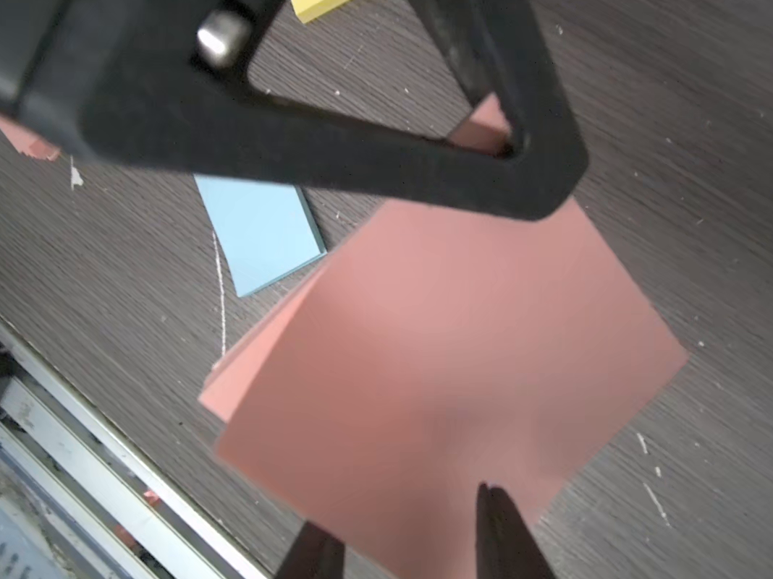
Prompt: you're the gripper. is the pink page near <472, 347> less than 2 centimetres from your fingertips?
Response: Nope.

